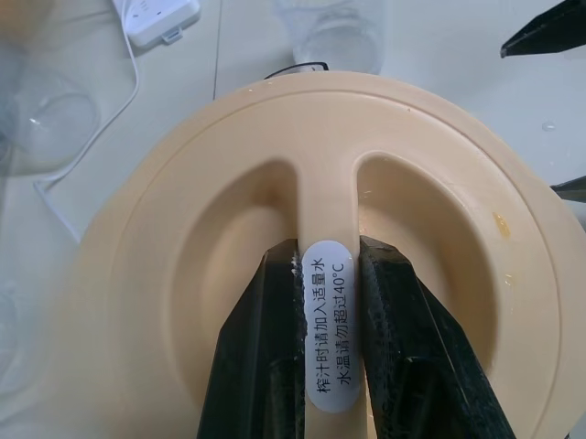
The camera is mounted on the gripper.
Looking at the spot at pixel (564, 155) and the spot at pixel (391, 235), what sits nearer the lens is the spot at pixel (391, 235).
From where the picture was taken, the spot at pixel (23, 402) is about 12 inches away.
Looking through the camera, the spot at pixel (320, 201) is about 4 inches away.
The spot at pixel (371, 168) is at a depth of 4 inches.
The spot at pixel (31, 133) lies at roughly 15 inches from the camera.
